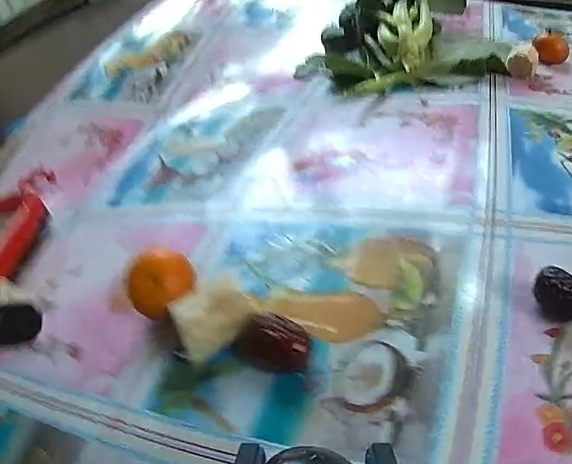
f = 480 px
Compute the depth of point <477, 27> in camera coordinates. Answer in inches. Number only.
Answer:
18.0
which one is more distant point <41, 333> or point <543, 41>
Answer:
point <543, 41>
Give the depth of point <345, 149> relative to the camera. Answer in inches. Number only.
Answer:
12.4
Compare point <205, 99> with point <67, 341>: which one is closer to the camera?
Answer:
point <67, 341>
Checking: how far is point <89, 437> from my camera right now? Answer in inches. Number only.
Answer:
7.6
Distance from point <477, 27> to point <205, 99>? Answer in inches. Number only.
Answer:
11.6
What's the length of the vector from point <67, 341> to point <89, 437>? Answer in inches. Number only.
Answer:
2.9
